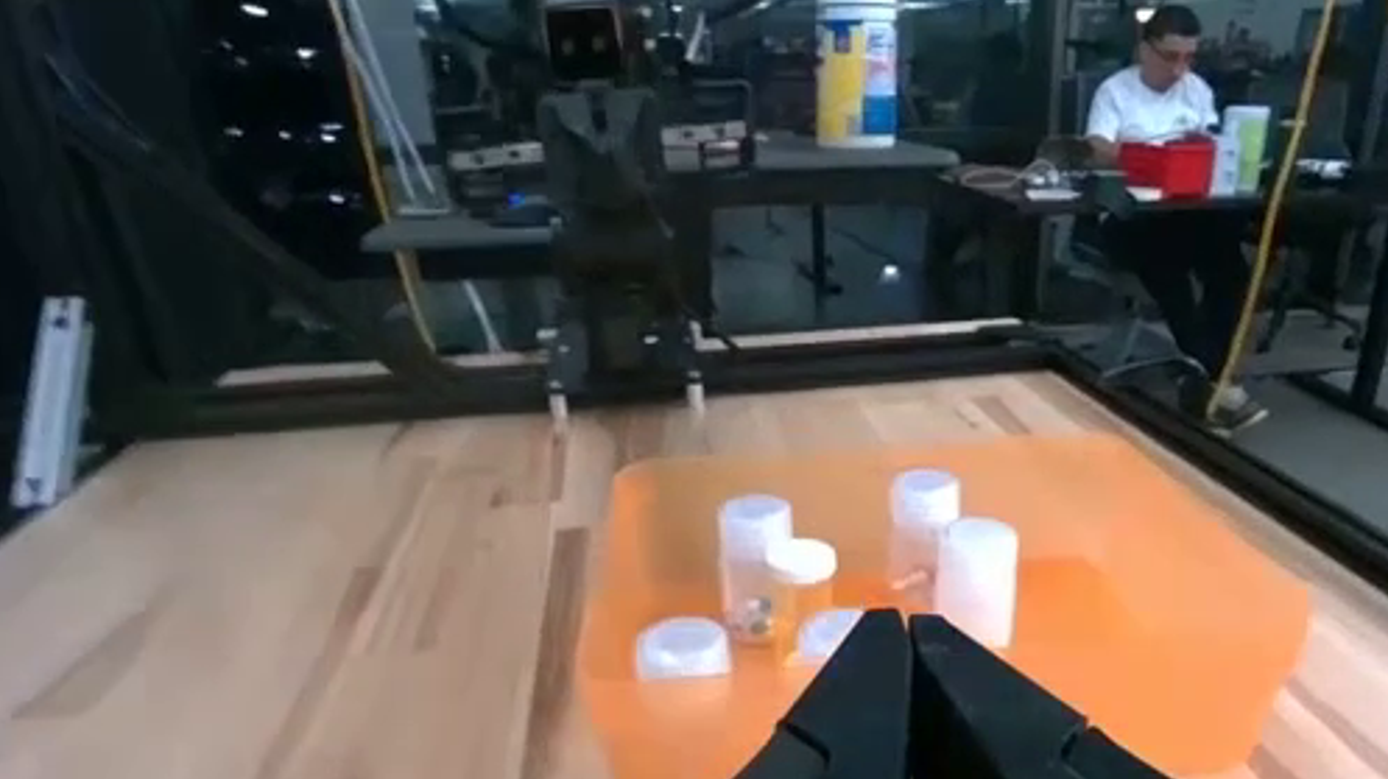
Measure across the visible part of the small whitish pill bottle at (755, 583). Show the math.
Physical size ≈ 6.7 cm
Opposite edges: (755, 495), (755, 643)
Apparent size = 643 − 495 = 148 px
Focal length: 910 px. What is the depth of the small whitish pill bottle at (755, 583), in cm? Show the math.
Depth = focal length × physical size / apparent size = 910 × 6.7 / 148 = 41.2 cm
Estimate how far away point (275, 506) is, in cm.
56.8
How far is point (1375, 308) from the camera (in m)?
3.103
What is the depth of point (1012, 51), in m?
3.336
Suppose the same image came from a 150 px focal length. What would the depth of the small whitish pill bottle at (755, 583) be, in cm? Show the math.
Depth = focal length × physical size / apparent size = 150 × 6.7 / 148 = 6.8 cm
